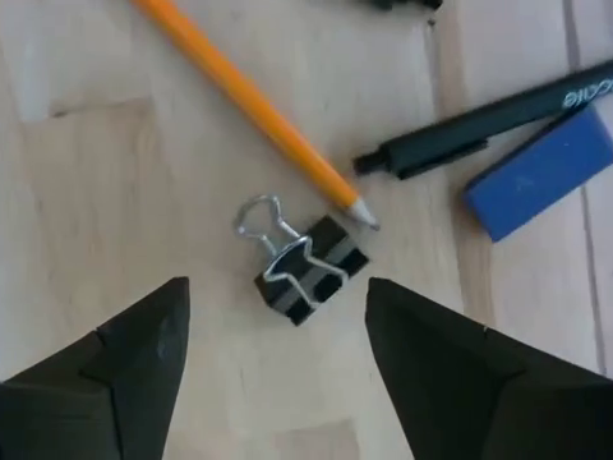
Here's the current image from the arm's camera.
If the image were flipped vertically, which would be further left, the black pen at (516,115) or the black binder clip at (307,271)?
the black binder clip
If a cursor that belongs on the black pen at (516,115) sat on the orange pencil at (249,109) instead, which way would it be off, left or right?
left
If the photo is rotated 90 degrees clockwise, which ends up farther left: the blue eraser at (542,173) or the black binder clip at (307,271)?
the black binder clip
Looking through the wrist camera, on which side of the gripper would you not find the blue eraser at (542,173): right or left?
left
For the shortest reach from an image edge to the blue eraser at (542,173), should the arm enter from the right or left edge?
right
